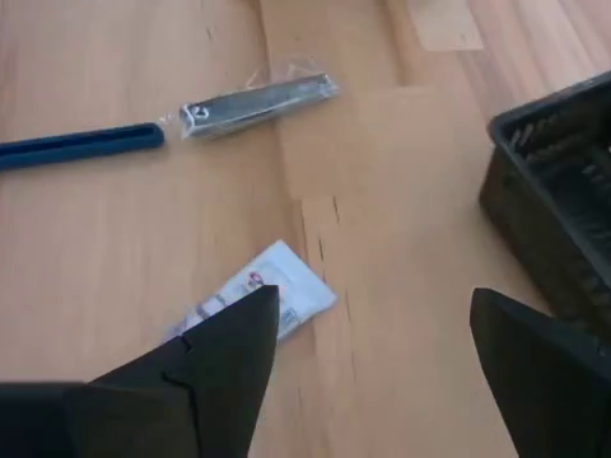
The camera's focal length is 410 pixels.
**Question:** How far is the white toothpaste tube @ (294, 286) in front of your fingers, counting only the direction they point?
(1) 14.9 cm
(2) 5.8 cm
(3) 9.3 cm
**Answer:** (2)

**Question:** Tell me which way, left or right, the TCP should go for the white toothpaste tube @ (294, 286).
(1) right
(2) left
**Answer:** (2)

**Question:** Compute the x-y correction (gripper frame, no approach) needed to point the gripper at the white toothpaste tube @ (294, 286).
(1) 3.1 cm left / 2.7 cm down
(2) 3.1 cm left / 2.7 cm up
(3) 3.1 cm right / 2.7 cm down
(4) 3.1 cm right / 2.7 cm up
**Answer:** (1)

